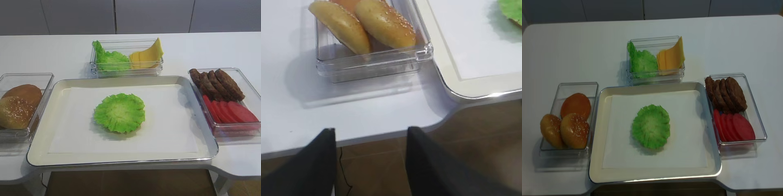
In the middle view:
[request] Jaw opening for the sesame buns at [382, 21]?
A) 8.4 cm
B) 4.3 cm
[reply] B
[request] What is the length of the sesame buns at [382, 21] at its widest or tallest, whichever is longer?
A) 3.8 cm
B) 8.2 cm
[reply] B
